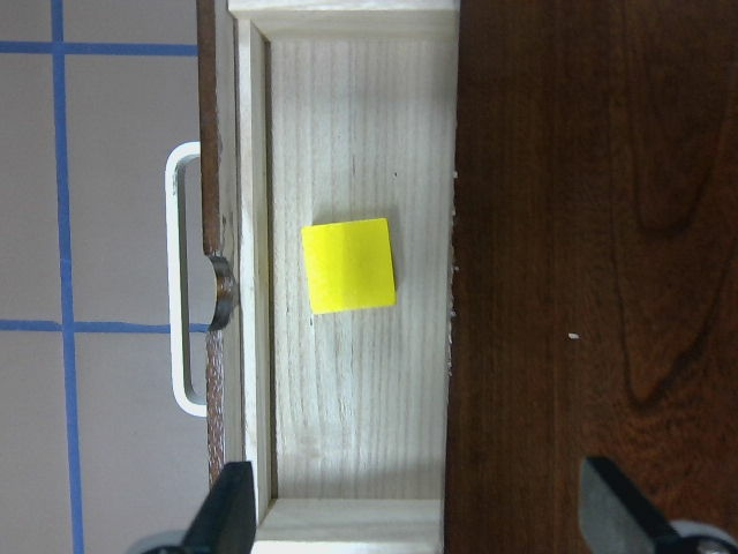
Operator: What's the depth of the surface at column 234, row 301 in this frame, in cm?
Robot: 30.4 centimeters
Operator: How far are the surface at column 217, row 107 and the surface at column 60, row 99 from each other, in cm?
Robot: 27.1 centimeters
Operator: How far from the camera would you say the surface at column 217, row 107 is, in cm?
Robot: 27.4 centimeters
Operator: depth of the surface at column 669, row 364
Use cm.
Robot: 27.0 centimeters
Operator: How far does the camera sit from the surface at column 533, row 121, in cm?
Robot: 25.7 centimeters
